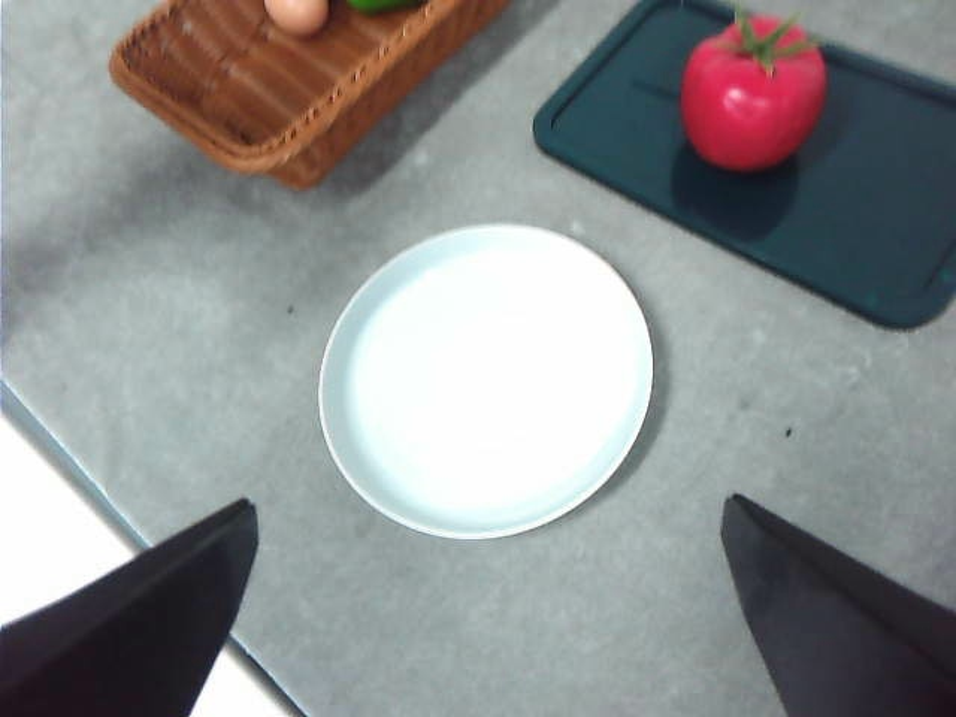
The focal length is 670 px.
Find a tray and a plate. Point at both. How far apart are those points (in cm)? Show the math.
Tray: at (867, 194), depth ≈ 38.9 cm
Plate: at (486, 378), depth ≈ 38.4 cm
Gap in the image plane ≈ 24.3 cm
Depth gap = 38.9 - 38.4 = 0.5 cm
Total distance = sqrt(gap in the image plane^2 + depth gap^2) = sqrt(24.3^2 + 0.5^2) = 24.3 cm
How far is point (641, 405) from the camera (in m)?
0.348
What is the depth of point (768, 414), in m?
0.350
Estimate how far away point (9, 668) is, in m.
0.071
